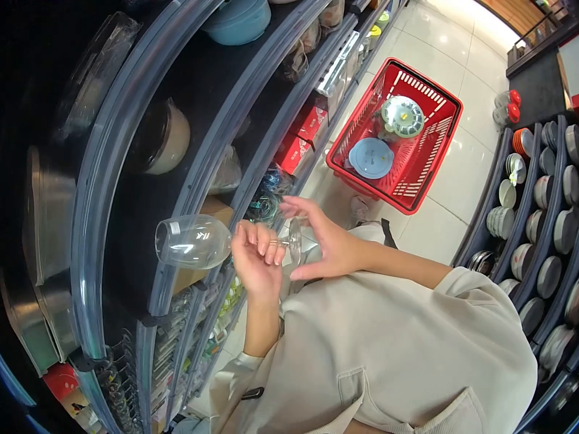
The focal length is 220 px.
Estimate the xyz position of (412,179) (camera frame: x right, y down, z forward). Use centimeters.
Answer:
(41.9, -13.1, 67.0)

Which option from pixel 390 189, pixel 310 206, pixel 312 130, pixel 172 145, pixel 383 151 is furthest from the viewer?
pixel 312 130

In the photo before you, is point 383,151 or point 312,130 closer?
point 383,151

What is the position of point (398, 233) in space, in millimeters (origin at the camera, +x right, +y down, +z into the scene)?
(668, 101, 1251)

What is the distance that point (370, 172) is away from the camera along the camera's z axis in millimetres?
743

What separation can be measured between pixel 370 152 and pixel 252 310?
65.2cm

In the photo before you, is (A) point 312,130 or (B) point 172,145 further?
(A) point 312,130

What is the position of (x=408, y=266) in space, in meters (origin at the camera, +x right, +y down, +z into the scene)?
(0.186, 0.079, 0.310)

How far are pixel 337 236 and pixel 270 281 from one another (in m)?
0.116

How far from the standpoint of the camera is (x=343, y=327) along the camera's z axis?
0.240 meters

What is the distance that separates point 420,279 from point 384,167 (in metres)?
0.539

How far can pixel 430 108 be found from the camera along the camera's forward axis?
0.643 m

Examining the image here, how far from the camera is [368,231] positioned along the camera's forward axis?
19.37 inches

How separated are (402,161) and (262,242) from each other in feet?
2.450

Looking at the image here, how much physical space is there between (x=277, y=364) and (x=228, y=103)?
448 millimetres

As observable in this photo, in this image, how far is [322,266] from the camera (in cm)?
30.0

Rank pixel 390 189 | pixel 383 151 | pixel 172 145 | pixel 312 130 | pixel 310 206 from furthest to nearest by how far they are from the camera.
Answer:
1. pixel 312 130
2. pixel 390 189
3. pixel 383 151
4. pixel 172 145
5. pixel 310 206

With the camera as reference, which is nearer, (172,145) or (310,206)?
(310,206)

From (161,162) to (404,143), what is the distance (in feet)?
2.937

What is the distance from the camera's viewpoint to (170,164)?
1.211 feet

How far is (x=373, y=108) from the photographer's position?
0.760 meters

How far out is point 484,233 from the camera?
0.957m

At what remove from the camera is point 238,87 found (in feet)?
1.247
